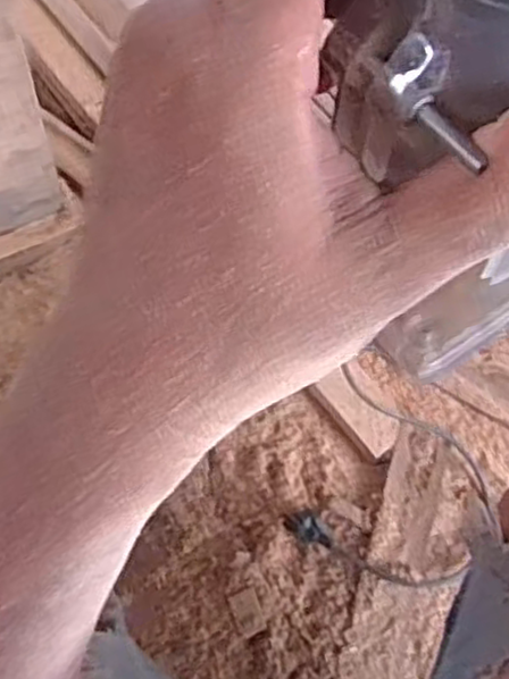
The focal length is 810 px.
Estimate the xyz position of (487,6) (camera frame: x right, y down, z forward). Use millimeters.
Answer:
(46, -66, 152)

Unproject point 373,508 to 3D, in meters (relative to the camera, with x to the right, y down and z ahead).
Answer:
(0.143, 0.200, 0.983)

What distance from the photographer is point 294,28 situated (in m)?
0.16

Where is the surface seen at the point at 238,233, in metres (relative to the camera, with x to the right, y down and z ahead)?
(-0.003, -0.022, 0.166)

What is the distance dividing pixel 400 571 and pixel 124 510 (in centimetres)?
79.6

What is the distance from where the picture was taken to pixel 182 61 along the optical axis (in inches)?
6.27

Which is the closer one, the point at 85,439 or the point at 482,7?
the point at 482,7

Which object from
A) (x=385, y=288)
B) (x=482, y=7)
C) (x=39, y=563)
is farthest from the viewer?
(x=39, y=563)

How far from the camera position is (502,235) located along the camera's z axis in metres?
0.17

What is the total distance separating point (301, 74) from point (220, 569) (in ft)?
2.85

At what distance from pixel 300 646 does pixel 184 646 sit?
129 millimetres

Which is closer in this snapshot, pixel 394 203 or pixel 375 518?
pixel 394 203

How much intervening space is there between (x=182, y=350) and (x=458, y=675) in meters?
0.55

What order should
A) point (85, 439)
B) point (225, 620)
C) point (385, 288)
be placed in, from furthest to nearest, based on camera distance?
1. point (225, 620)
2. point (85, 439)
3. point (385, 288)

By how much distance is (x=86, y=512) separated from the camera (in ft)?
0.67

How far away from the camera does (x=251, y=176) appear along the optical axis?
0.534 ft

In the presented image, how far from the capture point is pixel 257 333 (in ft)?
0.58

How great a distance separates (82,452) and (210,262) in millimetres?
59

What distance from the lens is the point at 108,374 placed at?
19.0 centimetres

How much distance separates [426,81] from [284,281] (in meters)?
0.05

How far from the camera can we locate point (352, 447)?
1.02 meters

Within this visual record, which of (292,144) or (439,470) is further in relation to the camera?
(439,470)

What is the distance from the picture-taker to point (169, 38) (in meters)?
0.16
